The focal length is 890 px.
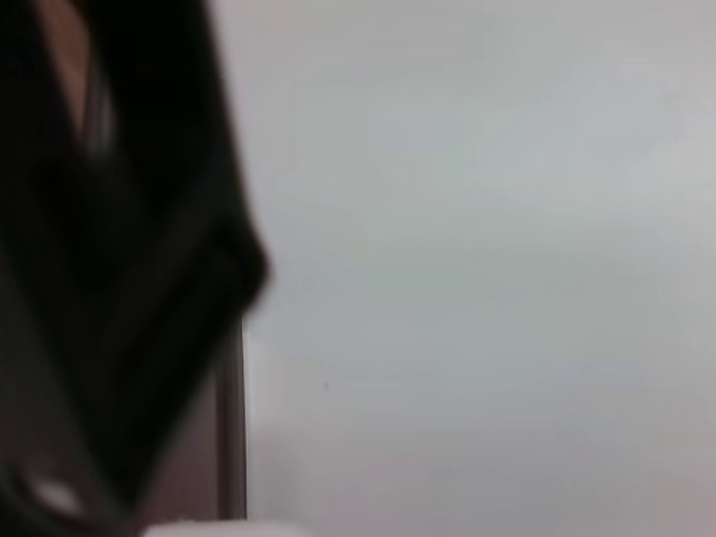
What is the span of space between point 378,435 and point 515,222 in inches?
4.63

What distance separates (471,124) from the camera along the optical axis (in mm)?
423

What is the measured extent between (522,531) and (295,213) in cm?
17.8

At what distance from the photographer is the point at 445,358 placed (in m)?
0.413

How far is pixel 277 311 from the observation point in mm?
429

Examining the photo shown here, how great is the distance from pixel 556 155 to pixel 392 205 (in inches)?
3.14

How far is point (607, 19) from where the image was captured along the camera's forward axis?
0.420 m

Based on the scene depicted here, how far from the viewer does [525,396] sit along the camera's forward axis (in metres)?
0.406

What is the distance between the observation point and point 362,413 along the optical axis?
415 mm

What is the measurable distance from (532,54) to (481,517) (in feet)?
0.706

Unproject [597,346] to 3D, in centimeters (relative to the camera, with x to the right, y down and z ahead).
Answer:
(10.8, 3.5, 40.5)

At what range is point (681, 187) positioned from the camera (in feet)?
1.338

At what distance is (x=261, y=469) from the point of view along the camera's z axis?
0.422m

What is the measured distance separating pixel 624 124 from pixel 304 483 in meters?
0.223

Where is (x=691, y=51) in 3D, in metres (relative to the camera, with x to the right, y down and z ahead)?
(0.155, -0.101, 0.414)

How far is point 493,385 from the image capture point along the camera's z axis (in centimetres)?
40.9

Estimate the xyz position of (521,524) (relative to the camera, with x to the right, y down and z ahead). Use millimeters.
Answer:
(72, 113, 397)

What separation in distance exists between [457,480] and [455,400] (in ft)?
0.116
